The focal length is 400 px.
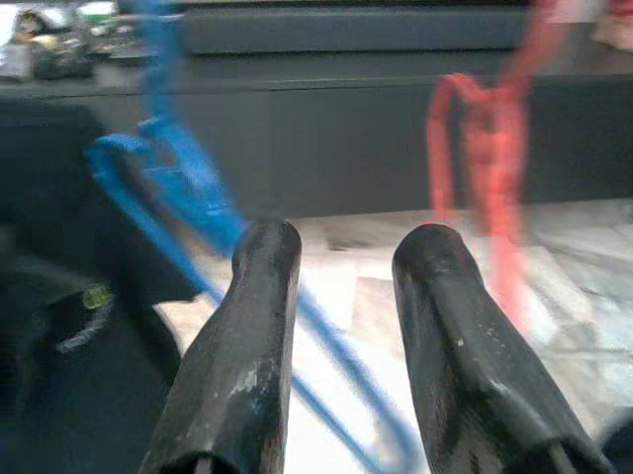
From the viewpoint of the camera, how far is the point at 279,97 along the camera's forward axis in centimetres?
78.1

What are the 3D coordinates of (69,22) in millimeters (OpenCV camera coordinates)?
(-570, -503, 903)

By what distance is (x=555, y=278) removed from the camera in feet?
3.690

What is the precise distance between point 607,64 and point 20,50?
1176 millimetres

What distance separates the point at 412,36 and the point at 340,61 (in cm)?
18.6

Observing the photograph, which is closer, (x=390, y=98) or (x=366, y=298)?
(x=390, y=98)

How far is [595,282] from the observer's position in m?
1.120

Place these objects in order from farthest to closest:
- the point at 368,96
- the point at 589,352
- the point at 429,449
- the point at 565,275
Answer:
the point at 565,275 > the point at 589,352 > the point at 368,96 > the point at 429,449

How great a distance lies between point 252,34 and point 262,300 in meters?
0.887

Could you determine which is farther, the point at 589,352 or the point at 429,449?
the point at 589,352

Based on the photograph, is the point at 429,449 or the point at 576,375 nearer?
the point at 429,449

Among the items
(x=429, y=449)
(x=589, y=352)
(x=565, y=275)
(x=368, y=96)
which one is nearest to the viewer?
(x=429, y=449)

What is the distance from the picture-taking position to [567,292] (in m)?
1.088

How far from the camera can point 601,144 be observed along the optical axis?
3.019ft

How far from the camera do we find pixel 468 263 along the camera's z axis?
0.283 ft

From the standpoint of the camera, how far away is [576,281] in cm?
112.0

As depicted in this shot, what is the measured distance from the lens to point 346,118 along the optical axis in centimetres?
82.0

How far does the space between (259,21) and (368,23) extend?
0.228 metres

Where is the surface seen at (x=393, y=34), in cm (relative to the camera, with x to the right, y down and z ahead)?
(16.3, -44.4, 84.7)

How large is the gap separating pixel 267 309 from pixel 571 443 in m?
0.063

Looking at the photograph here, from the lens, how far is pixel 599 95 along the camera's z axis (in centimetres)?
83.7

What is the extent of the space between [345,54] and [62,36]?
0.585m

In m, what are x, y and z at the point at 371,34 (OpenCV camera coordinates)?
(0.116, -0.443, 0.844)
